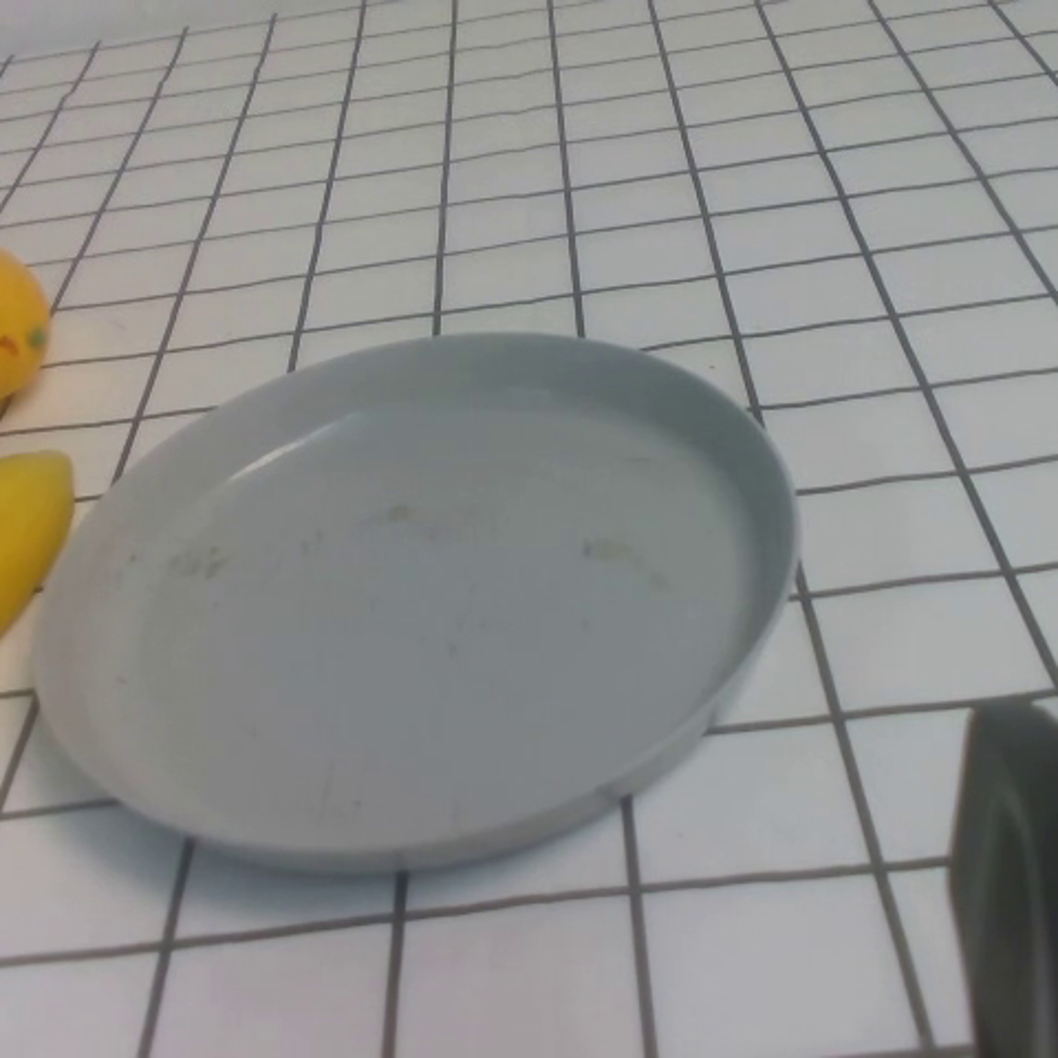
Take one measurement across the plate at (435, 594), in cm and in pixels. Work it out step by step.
Real size ~ 19.0 cm
Edges: (35, 681), (796, 528)
Apparent size = sqrt((796 - 35)**2 + (681 - 528)**2) = 776 px
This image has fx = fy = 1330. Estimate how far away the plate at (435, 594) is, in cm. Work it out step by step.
Depth = focal length * real size / apparent size = 1330 * 19.0 / 776 = 32.6 cm
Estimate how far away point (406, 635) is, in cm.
34.3
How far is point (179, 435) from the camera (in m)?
0.398
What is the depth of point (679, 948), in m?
0.265
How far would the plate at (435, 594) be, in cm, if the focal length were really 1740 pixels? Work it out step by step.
Depth = focal length * real size / apparent size = 1740 * 19.0 / 776 = 42.6 cm
